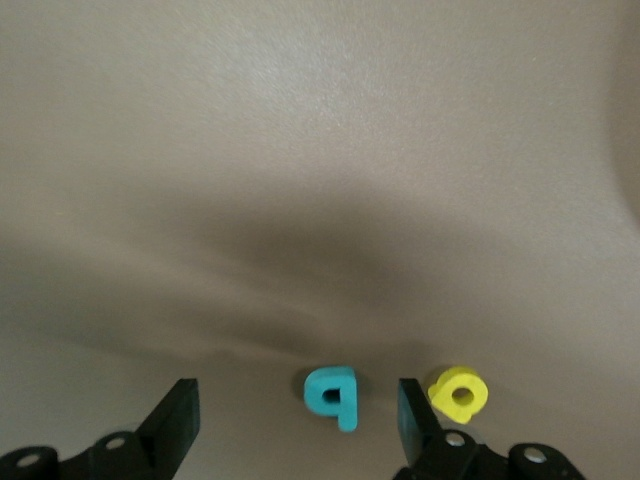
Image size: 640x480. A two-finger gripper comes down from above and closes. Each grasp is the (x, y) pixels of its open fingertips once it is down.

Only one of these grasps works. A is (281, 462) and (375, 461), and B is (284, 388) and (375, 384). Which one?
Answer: B

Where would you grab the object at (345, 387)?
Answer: [[280, 397], [379, 397]]

